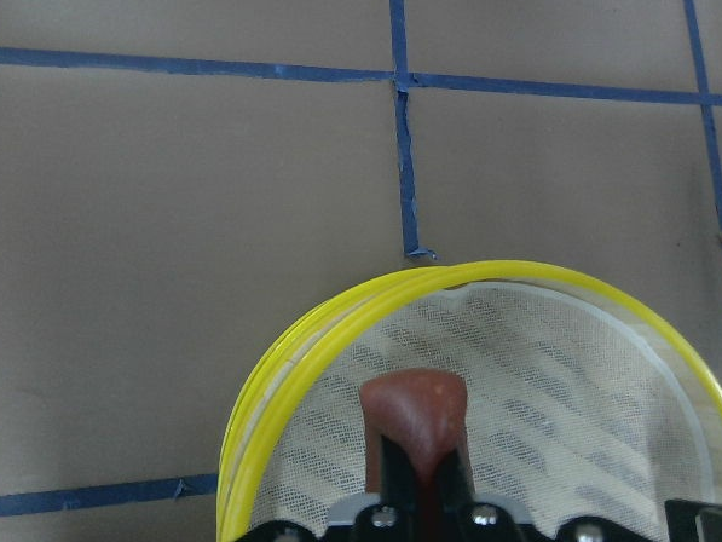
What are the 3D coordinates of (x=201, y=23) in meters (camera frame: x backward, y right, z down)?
(-0.341, -0.096, -0.149)

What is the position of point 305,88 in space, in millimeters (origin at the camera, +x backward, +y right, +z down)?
(-349, -34, -113)

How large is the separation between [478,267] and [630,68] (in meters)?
0.281

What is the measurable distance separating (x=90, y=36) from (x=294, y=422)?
25.5cm

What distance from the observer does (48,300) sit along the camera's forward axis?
0.977 ft

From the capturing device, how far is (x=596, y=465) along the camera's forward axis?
0.253m

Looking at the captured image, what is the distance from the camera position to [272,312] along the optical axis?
32.2 cm

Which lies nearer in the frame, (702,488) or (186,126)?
(702,488)

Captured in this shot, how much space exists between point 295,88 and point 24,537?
283 millimetres

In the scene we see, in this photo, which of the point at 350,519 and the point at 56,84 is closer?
the point at 350,519

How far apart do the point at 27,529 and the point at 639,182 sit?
0.426 m

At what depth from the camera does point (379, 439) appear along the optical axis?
156 mm

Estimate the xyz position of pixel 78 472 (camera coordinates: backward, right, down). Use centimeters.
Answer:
(-28.7, -14.4, 10.3)

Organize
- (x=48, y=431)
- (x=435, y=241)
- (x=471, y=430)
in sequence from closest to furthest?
(x=471, y=430) → (x=48, y=431) → (x=435, y=241)

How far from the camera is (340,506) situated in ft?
0.404

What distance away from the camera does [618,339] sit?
10.04 inches

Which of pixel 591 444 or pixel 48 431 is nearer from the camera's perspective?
pixel 591 444

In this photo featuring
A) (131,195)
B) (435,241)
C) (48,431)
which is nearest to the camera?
(48,431)

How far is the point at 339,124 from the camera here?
1.150ft

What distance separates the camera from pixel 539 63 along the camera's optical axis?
39.2 cm

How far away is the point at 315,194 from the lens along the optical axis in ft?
1.114

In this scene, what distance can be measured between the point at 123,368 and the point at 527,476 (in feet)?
0.690

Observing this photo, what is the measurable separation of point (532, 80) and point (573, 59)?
0.129 feet
